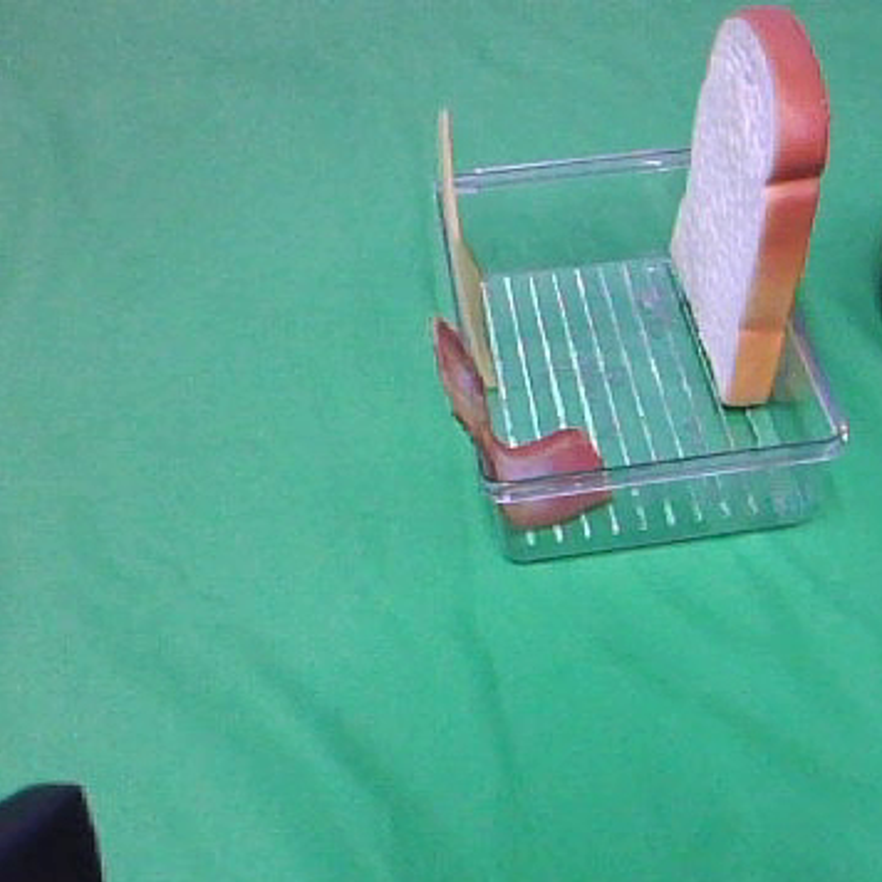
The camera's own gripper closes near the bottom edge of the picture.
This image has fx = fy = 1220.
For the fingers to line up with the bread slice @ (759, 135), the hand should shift 67 mm to the right.
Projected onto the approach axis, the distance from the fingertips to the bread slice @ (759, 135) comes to 364 mm.
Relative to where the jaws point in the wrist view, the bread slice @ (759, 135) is 52 mm up.
